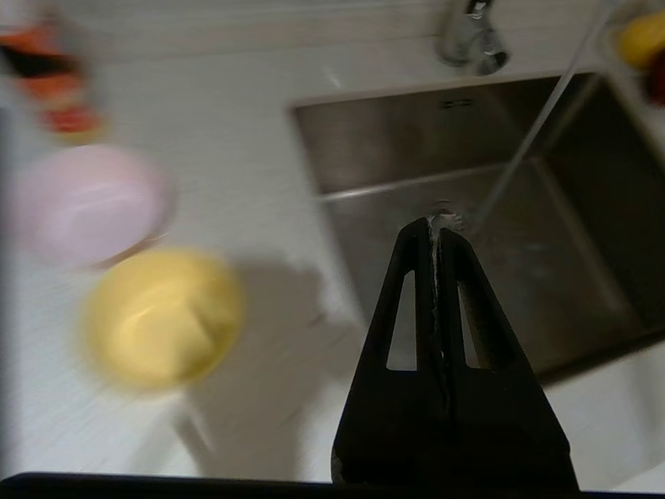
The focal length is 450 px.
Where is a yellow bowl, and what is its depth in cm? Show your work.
Pixel: (164, 307)
Opposite edges: (164, 249), (164, 387)
Size in pixels = 387 - 249 = 138 px
Physical size ≈ 12.8 cm
Distance from the camera = focal length · physical size / size in pixels = 450 · 12.8 / 138 = 41.7 cm
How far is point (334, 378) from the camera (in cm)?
42.0
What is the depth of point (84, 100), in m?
0.477
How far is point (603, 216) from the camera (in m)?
0.701
